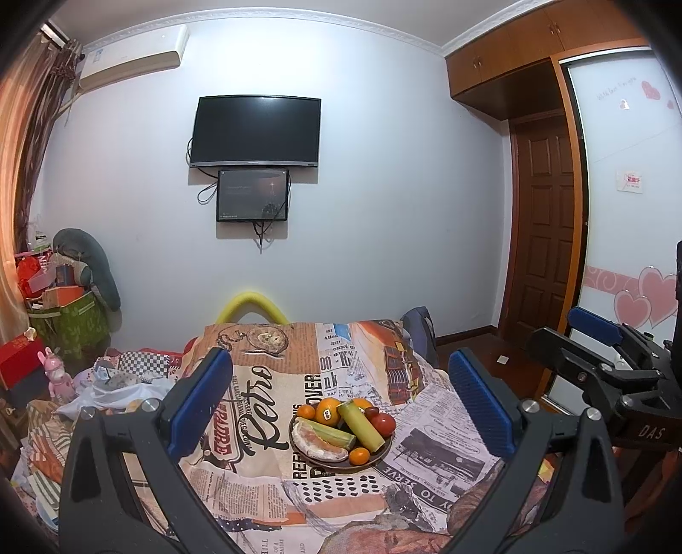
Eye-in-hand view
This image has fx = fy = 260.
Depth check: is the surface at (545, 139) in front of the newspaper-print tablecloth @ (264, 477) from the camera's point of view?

no

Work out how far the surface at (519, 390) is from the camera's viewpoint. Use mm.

Around 1318 mm.

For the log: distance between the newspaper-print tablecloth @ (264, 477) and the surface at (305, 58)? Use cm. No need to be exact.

Around 196 cm.

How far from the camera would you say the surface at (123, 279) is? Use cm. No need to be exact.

Approximately 118 cm.

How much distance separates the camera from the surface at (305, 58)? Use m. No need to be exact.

Somewhere near 1.25 m.

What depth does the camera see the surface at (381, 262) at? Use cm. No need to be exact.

That's 169 cm.

